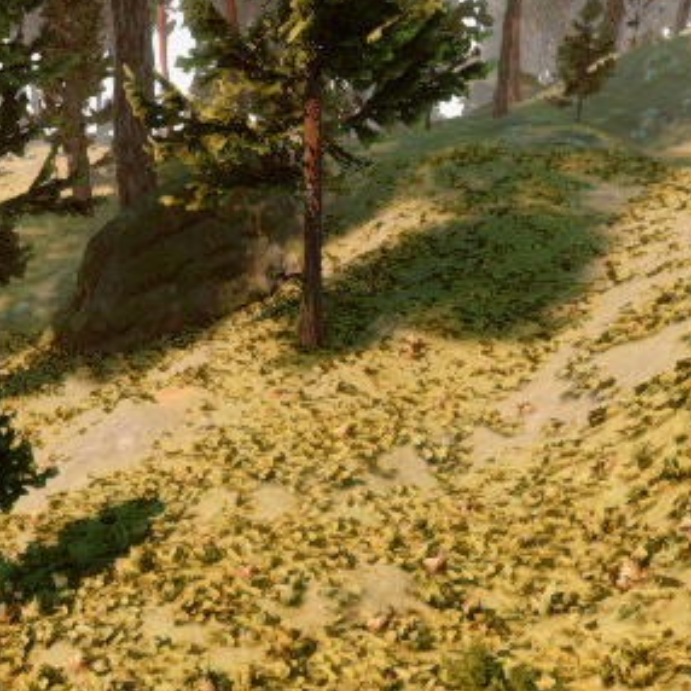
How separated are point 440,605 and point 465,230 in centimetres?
1956

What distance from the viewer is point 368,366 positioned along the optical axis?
21.3m

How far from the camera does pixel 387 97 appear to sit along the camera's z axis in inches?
932

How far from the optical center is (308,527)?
14247 millimetres

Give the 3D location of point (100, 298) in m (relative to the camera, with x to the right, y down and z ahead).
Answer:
(-9.49, -1.75, 29.60)

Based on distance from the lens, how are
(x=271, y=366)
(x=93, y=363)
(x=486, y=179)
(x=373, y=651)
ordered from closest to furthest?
(x=373, y=651) < (x=271, y=366) < (x=93, y=363) < (x=486, y=179)

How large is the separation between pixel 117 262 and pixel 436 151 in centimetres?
1676

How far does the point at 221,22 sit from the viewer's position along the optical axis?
22756 millimetres

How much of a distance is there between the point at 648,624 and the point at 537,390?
29.6 ft

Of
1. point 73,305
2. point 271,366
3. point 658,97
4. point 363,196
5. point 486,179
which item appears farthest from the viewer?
point 658,97

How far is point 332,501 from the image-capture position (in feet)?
50.6

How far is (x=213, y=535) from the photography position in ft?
46.6

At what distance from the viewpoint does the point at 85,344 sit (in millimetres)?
30097

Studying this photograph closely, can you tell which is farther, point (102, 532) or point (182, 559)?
point (102, 532)

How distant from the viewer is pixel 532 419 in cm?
1802

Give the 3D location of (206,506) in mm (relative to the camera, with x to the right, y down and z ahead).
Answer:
(-2825, 3255, 15177)

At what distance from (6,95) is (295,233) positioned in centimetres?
1192

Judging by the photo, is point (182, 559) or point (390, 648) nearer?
point (390, 648)

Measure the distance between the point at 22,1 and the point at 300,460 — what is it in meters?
17.8

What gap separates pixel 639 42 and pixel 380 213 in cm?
6466

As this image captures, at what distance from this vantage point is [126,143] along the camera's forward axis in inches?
1215

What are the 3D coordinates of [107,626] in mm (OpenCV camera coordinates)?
(-3775, 4451, 11336)

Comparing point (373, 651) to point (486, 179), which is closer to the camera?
point (373, 651)
